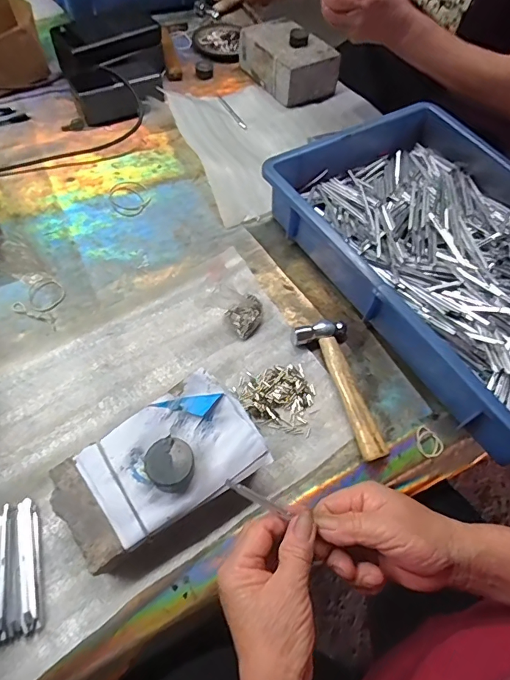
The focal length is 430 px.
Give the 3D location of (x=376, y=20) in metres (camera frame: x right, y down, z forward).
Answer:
(0.157, -0.413, 0.551)

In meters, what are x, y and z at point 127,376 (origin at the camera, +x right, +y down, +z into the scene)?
(-0.128, 0.037, 0.426)

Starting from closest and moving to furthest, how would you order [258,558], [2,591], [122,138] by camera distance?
[258,558]
[2,591]
[122,138]

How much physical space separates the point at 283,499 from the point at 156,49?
2.220 feet

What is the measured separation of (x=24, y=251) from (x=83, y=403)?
0.668 feet

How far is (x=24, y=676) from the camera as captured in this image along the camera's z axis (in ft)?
0.993

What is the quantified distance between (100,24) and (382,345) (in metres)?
0.611

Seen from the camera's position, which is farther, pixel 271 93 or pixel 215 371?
pixel 271 93

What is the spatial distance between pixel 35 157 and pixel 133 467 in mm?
468

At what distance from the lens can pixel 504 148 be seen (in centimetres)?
87.9

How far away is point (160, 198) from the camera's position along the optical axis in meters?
0.567

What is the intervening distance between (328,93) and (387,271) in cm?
40.7

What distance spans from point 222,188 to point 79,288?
22.1cm

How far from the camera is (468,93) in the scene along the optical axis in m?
0.625

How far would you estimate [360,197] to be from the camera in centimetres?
53.6

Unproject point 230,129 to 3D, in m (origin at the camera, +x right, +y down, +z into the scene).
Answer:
(-0.036, -0.317, 0.641)

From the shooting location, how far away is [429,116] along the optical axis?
58.1cm

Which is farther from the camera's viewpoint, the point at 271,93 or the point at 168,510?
the point at 271,93

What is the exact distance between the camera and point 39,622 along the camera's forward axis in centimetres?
32.1

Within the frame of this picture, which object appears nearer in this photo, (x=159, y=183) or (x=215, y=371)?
(x=215, y=371)

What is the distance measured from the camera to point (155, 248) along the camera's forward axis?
53.0 centimetres

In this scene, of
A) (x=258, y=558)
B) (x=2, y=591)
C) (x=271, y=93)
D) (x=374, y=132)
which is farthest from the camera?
(x=271, y=93)

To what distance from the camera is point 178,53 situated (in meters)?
0.739
